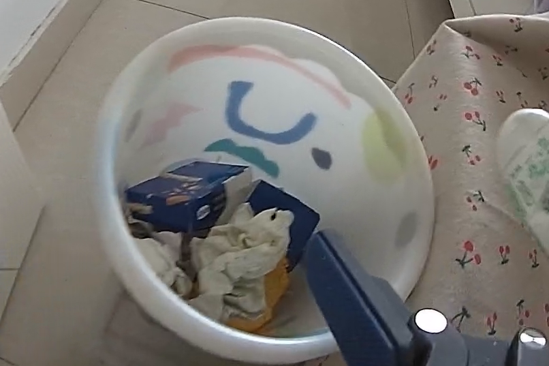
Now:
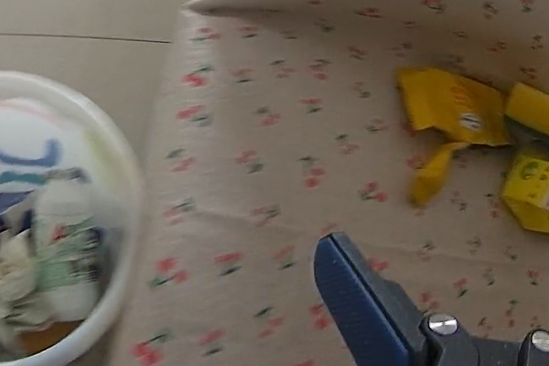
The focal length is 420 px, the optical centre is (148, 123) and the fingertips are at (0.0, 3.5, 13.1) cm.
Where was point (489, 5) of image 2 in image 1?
out of view
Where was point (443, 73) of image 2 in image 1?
out of view
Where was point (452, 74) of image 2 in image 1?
out of view
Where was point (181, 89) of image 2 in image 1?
[463, 94]
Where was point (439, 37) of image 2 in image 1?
out of view
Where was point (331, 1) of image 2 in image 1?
out of view
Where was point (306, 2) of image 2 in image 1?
[543, 48]
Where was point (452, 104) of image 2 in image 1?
out of view
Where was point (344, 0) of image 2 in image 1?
out of view
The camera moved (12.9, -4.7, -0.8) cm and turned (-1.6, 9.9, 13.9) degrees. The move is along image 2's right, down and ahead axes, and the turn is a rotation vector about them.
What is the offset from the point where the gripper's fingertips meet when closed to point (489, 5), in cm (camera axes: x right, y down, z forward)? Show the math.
In image 1: out of view, so can't triangulate
Estimated depth: about 20.0 cm
Right of the camera: about 22.4 cm
Down from the camera: about -7.8 cm
From the fingertips = (right, down, depth) - fingertips = (22.4, -7.8, 20.0) - (0.0, 3.5, 13.1) = (22.4, -11.3, 6.9) cm
Would the fingertips close on that exact spot? no
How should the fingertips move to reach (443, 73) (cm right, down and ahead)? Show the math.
In image 1: out of view, so can't triangulate
Estimated depth: about 24.2 cm
Right of the camera: about 20.9 cm
Down from the camera: about -3.5 cm
From the fingertips = (right, down, depth) - fingertips = (20.9, -3.5, 24.2) - (0.0, 3.5, 13.1) = (20.9, -7.0, 11.1) cm
Would the fingertips close on that exact spot? no
